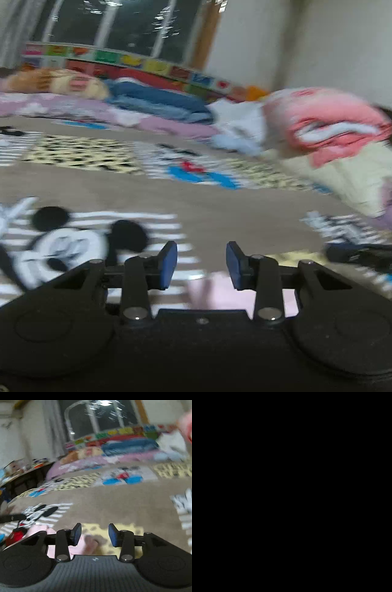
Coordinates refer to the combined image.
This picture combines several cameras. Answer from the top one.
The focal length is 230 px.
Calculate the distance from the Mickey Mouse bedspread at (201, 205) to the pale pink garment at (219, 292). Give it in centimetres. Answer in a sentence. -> The distance separating the Mickey Mouse bedspread at (201, 205) and the pale pink garment at (219, 292) is roughly 20.9 cm.
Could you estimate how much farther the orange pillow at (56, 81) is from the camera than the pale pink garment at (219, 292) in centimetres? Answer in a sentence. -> Subtracting the depth of the pale pink garment at (219, 292) from that of the orange pillow at (56, 81) gives 62.6 cm.
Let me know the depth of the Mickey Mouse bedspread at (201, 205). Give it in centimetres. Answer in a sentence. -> In this image, the depth of the Mickey Mouse bedspread at (201, 205) is roughly 40.8 cm.
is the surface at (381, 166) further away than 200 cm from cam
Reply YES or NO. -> NO
